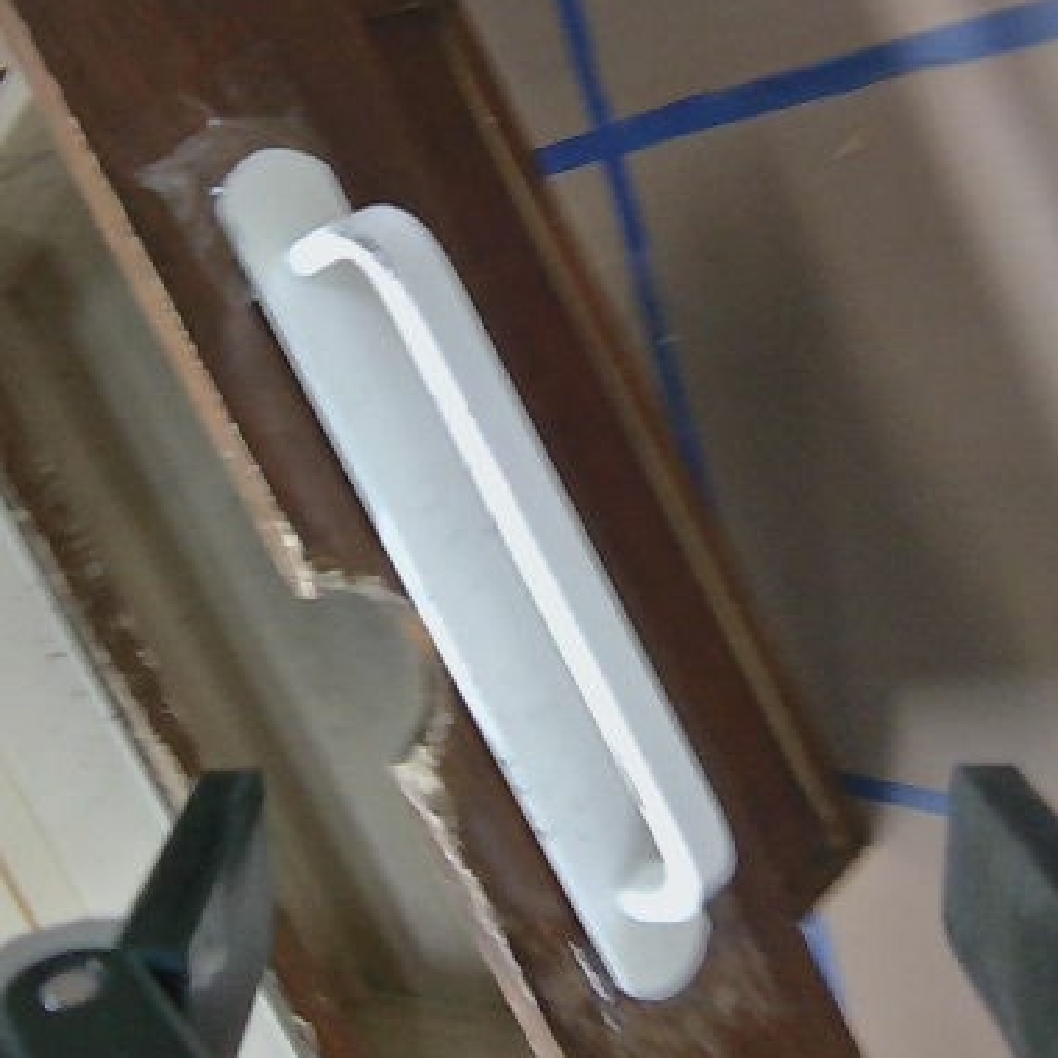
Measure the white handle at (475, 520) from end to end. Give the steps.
Physical size ≈ 20.6 cm
Opposite edges: (290, 150), (698, 967)
Size in pixels = √((698 − 290)² + (967 − 150)²) = 913 px
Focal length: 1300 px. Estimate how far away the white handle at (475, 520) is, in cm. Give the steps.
Depth = focal length × physical size ÷ size in pixels = 1300 × 20.6 ÷ 913 = 29.3 cm
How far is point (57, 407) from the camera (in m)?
0.329
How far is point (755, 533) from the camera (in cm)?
44.1
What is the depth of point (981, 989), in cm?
13.6
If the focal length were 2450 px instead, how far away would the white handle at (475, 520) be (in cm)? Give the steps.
Depth = focal length × physical size ÷ size in pixels = 2450 × 20.6 ÷ 913 = 55.3 cm
